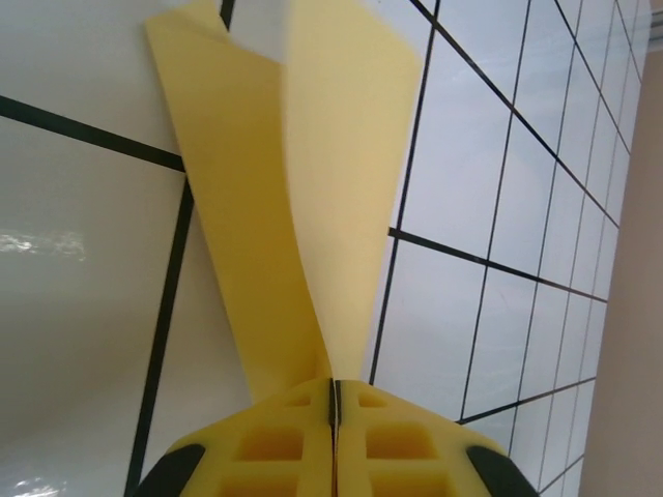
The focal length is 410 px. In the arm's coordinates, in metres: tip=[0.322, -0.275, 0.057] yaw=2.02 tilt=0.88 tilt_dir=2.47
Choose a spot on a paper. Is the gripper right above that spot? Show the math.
Paper: pixel (310, 186)
Spot straight below the gripper: (221, 349)
Error right in the picture ≈ 0.035 m
Error up in the picture ≈ 0.051 m
Picture right, in the arm's axes = (cos(yaw), sin(yaw)) = (cos(2.02), sin(2.02)) = (-0.434, 0.901)
Picture up, in the arm's axes = (-sin(yaw), cos(yaw)) = (-0.901, -0.434)
Move = error right × picture right + error up × picture up = 0.035 × (-0.434, 0.901) + 0.051 × (-0.901, -0.434) = (-0.061, 0.009) m
Target = tip + move = (0.322, -0.275) + (-0.061, 0.009) = (0.261, -0.266) m
Length of the move = √((-0.061)² + 0.009²) = 0.062 m
Lined up (within 0.02 m)? 0.062 ≥ 0.02, so no
